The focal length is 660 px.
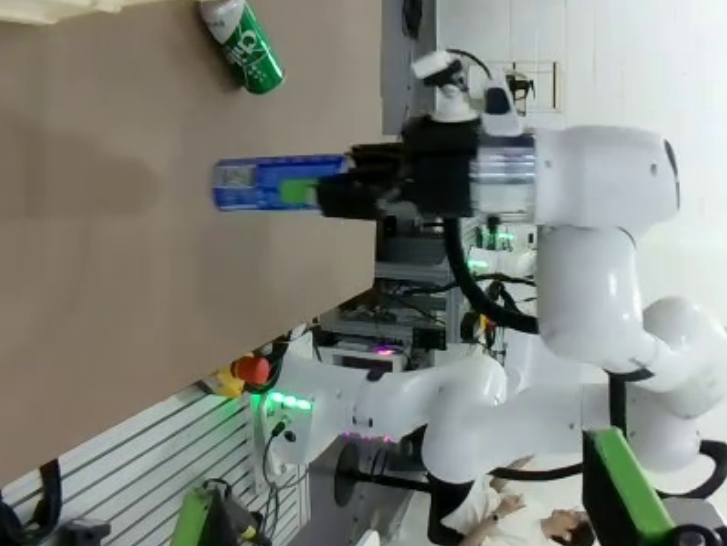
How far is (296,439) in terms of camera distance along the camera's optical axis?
111.3 cm

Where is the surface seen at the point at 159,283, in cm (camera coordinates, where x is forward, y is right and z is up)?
(64.4, -20.4, -1.1)

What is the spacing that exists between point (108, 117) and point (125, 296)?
16.6 cm

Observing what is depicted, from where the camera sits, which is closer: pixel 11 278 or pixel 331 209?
pixel 11 278

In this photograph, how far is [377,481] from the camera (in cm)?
376.3

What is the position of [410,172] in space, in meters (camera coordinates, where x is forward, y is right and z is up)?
(0.557, 0.039, 0.085)

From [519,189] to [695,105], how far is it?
3873mm

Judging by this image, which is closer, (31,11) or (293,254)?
(31,11)

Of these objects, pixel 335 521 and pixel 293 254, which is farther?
pixel 335 521

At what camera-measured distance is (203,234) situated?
71.1 centimetres

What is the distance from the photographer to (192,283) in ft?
2.297

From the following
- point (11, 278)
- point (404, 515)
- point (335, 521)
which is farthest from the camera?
point (404, 515)

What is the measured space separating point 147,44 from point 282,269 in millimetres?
393

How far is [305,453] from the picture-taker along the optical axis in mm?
1127

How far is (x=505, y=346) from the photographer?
2.826 metres

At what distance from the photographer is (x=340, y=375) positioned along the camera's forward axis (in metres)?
1.109

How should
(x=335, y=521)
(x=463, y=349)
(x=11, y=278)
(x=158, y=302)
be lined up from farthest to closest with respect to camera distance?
(x=335, y=521), (x=463, y=349), (x=158, y=302), (x=11, y=278)

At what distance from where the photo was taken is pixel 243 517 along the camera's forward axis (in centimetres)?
101.5

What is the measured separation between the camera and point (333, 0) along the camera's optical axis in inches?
37.65

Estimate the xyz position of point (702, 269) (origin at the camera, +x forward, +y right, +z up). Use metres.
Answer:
(3.870, 2.169, 0.020)

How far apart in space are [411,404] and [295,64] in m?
0.552

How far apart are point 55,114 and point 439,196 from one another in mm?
327

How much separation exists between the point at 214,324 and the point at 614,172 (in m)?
0.466
